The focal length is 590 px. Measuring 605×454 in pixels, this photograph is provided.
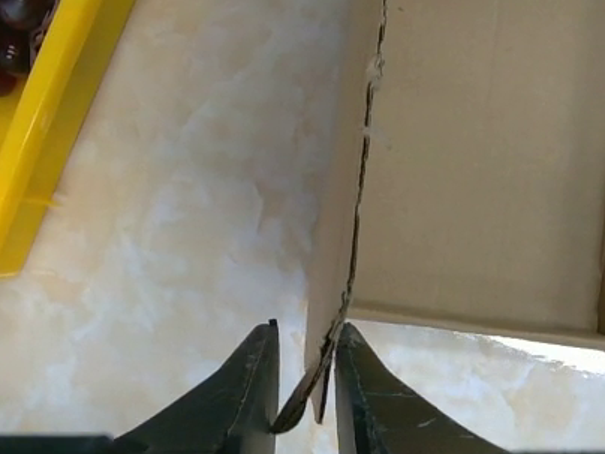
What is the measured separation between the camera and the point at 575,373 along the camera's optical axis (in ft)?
0.93

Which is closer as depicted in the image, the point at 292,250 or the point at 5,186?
the point at 5,186

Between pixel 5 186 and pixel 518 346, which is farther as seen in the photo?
pixel 518 346

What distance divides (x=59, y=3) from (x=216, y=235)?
0.13 metres

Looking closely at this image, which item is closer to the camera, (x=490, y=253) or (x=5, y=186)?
(x=5, y=186)

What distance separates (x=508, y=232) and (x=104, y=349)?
0.22m

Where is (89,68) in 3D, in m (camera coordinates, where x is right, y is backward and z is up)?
(-0.105, -0.291, 0.078)

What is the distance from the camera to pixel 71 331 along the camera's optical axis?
309mm

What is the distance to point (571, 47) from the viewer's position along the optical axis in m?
0.29

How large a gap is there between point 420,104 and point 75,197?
0.19 metres

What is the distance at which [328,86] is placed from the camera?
0.30m

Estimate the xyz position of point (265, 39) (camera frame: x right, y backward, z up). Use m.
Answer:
(-0.019, -0.308, 0.096)

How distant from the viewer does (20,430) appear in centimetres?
30.9

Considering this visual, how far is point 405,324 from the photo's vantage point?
0.28 m

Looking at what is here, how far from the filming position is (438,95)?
0.977 feet

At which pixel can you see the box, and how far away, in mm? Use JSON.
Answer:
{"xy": [503, 144], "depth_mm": 293}

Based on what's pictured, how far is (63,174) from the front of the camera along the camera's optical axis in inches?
12.38

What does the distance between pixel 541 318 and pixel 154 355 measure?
7.78 inches
